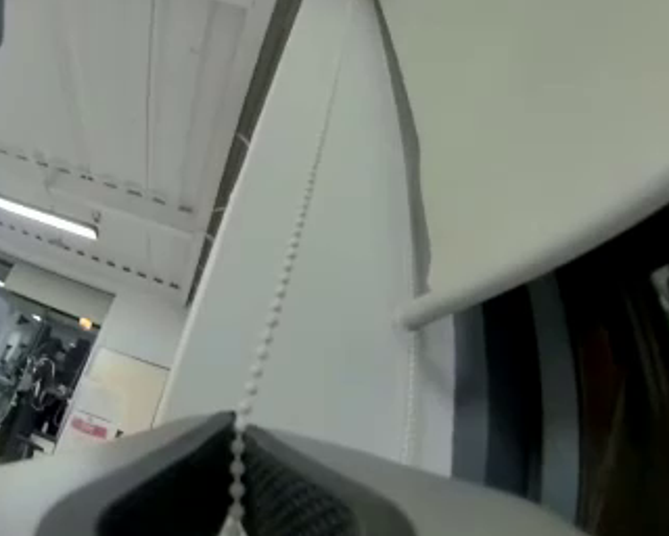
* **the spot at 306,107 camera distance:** 12.8 in
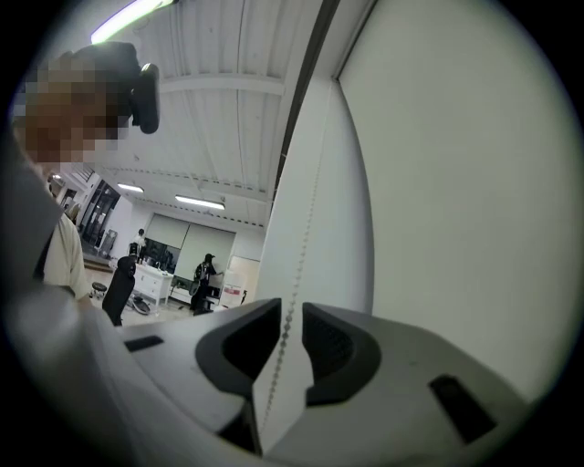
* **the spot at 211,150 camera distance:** 63.2 in
